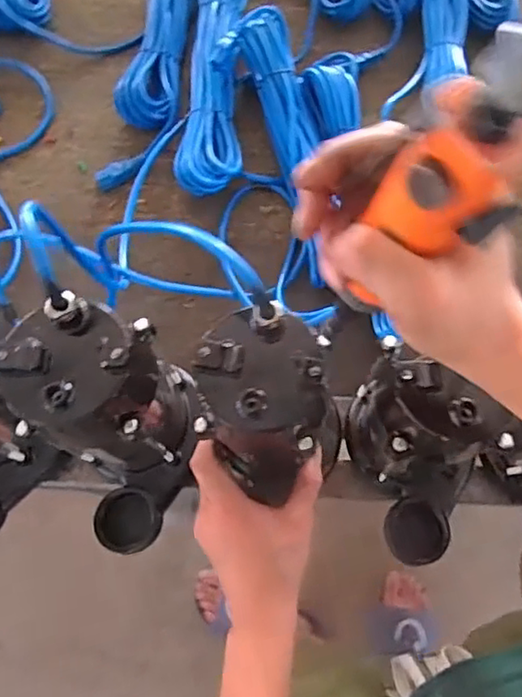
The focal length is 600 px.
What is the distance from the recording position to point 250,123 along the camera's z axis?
0.773 meters

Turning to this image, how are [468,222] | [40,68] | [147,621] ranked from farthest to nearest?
[147,621], [40,68], [468,222]

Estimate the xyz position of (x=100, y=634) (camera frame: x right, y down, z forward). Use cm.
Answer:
(-31.5, 56.7, 131.4)

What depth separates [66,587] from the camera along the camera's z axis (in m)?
1.340

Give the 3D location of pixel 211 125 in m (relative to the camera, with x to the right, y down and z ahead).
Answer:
(-0.056, -0.256, 0.672)

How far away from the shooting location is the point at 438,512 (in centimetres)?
55.7

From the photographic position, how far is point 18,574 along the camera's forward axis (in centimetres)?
139.5

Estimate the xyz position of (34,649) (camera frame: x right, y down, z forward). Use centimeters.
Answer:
(-46.8, 62.2, 138.8)

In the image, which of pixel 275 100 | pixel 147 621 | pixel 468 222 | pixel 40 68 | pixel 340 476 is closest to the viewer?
pixel 468 222

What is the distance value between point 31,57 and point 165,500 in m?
0.595

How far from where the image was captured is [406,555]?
550 millimetres

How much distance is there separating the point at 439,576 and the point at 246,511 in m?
0.936

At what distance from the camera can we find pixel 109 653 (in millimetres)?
1315

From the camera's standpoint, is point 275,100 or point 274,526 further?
point 275,100

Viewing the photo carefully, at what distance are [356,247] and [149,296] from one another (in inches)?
16.64

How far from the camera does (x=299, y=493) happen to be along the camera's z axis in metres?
0.488

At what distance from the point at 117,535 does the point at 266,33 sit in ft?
1.846

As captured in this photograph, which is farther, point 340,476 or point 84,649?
point 84,649

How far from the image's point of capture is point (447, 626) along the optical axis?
123.8cm

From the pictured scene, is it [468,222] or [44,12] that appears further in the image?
[44,12]

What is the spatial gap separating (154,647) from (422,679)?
35.50 inches

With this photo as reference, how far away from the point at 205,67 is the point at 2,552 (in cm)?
114.1

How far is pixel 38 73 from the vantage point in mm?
759
